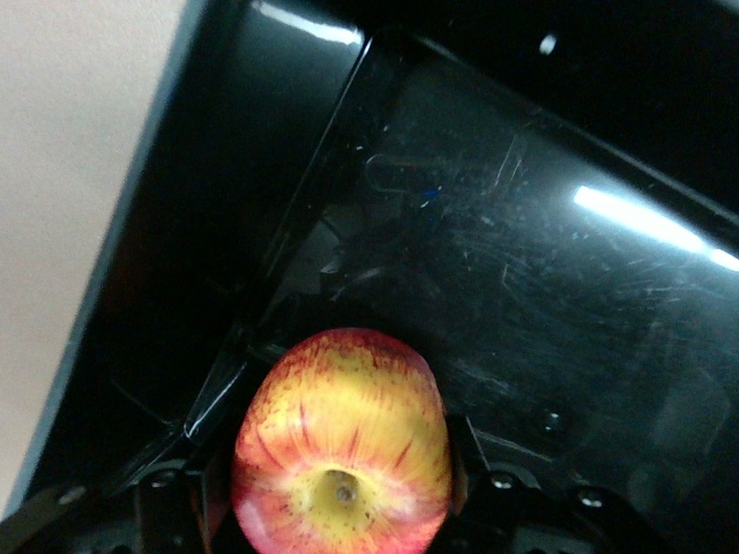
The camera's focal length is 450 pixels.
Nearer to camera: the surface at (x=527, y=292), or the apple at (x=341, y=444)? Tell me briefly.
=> That would be the apple at (x=341, y=444).
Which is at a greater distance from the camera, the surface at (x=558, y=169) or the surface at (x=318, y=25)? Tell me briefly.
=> The more distant is the surface at (x=558, y=169).
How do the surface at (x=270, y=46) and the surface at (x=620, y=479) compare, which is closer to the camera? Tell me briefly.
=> The surface at (x=270, y=46) is closer.
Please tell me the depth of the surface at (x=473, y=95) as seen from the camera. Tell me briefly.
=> Roughly 17.4 cm from the viewpoint.
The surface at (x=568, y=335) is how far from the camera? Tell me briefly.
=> 19.0 cm.
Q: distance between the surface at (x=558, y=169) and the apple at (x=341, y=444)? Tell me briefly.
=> Around 13.2 cm.
